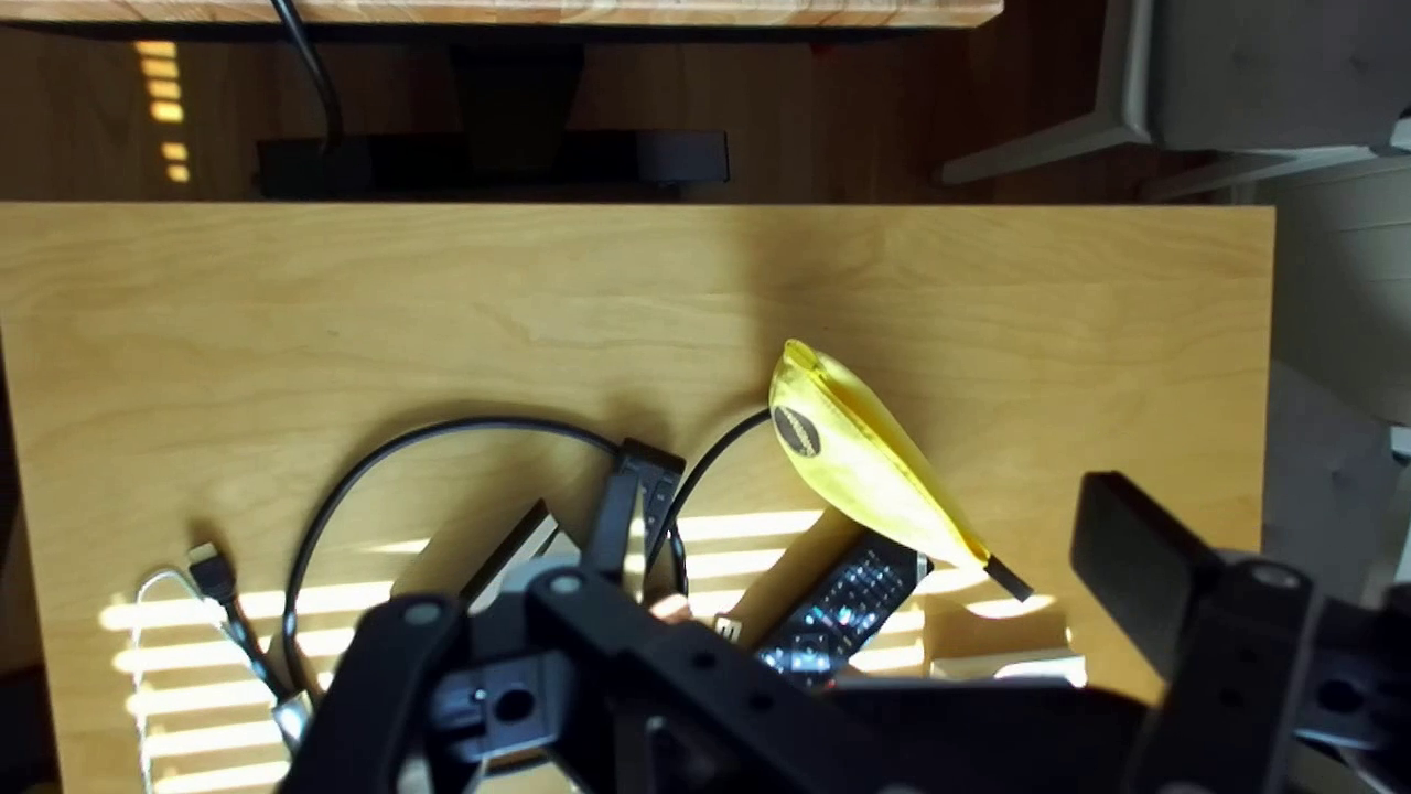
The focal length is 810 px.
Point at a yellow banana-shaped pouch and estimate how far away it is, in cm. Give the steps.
Pixel: (860, 461)
Edges: (848, 516), (923, 456)
Span in the image = sqrt((923 - 848)^2 + (516 - 456)^2) = 96 px
Real span: about 7.0 cm
Distance from the camera = focal length * real span / span in the image = 810 * 7.0 / 96 = 59.1 cm
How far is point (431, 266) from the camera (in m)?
0.512
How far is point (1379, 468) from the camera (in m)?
1.232
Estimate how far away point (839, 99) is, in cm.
145.4
